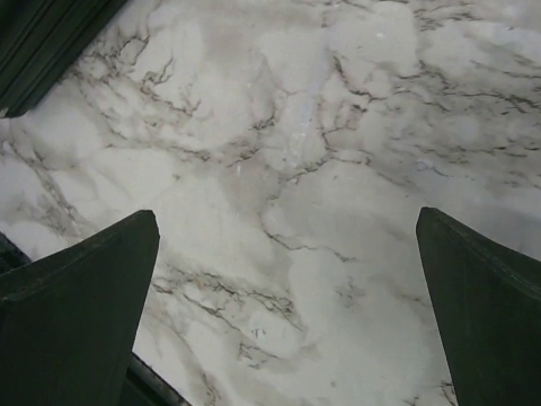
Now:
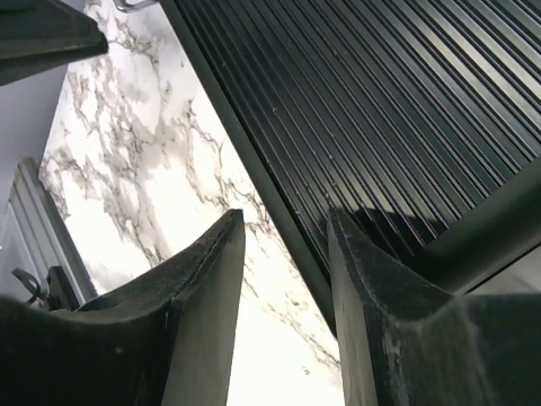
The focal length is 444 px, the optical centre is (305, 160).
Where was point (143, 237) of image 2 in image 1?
[22, 149]
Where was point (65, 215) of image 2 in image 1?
out of view
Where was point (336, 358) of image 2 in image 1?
[194, 150]
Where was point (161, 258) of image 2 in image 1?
[42, 158]
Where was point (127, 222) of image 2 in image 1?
[4, 145]
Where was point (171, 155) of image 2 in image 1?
hidden
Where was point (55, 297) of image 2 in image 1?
out of view
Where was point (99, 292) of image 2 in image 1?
[0, 227]
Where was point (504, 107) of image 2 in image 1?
out of view
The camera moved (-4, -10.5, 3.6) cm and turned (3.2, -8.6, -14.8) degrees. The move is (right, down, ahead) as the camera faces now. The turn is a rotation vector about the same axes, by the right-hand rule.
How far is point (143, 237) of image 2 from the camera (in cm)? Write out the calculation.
Match in image 1: (22, 149)
Lens distortion: small
Without the rotation = (22, 149) rotated by (-3.2, 8.6, 14.8) degrees = (116, 115)
Disparity in y = 115 - 237 = -122 px
Pixels from centre = 115 - 160 = -45 px
Depth = (focal length * move down - pixels from centre * move ahead) / disparity = (444 * (-10.5) - (-45) * 3.6) / (-122) = (-4662 - (-162)) / (-122) = -4500 / (-122) = 36.9 cm
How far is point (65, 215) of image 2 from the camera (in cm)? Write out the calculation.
Match in image 1: out of view, so can't triangulate
Depth by eye ~ 48.2 cm
